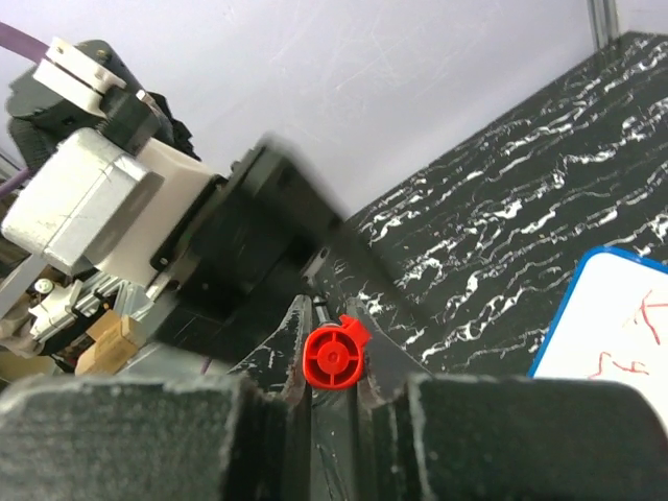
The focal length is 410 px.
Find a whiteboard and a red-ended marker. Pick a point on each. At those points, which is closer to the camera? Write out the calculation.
Whiteboard: pixel (609, 329), depth ~ 31.9 cm
Red-ended marker: pixel (332, 362), depth ~ 9.2 cm
Depths: 9.2 < 31.9
Closer to the camera: red-ended marker
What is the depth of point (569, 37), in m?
0.768
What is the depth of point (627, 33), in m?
0.747
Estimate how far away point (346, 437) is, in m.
0.503
